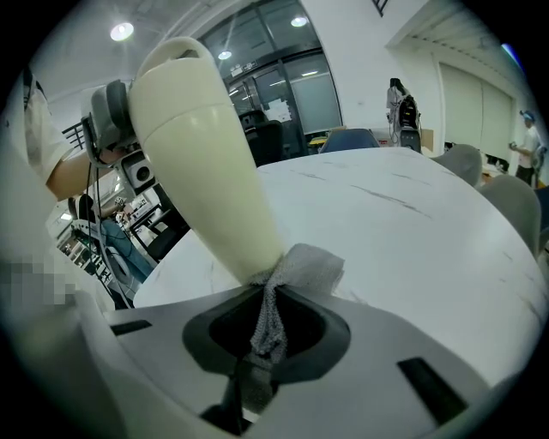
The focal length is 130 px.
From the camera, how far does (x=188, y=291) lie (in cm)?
15.1

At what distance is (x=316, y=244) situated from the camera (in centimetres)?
15.5

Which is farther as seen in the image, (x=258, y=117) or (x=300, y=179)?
(x=258, y=117)

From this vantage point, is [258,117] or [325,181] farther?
[258,117]

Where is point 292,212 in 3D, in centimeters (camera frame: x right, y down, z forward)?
(3.6, -1.8, 22.7)

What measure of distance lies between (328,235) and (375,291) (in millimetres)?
87

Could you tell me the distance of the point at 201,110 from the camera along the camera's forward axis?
0.076 metres

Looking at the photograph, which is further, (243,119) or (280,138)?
(280,138)

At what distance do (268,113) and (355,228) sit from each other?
3.363m

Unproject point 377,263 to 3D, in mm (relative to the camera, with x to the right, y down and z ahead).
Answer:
(110, 43, 108)

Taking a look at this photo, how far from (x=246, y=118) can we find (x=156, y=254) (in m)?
1.352

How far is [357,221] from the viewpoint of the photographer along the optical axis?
0.161m

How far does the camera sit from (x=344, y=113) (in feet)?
6.031

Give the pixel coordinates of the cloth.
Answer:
[297, 271]

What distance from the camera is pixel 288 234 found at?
186 mm

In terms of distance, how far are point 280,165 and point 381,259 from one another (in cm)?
52.9

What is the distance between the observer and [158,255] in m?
0.854

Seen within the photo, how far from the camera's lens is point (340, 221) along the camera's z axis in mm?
172
